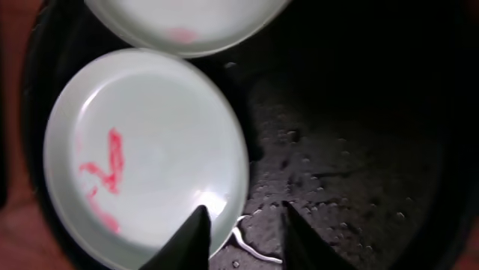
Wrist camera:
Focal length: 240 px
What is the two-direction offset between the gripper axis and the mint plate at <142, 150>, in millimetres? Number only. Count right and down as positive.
[-83, 29]
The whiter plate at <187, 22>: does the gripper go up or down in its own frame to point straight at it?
up
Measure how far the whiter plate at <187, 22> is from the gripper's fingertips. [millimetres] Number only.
156
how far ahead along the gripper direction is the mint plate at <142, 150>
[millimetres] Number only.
113
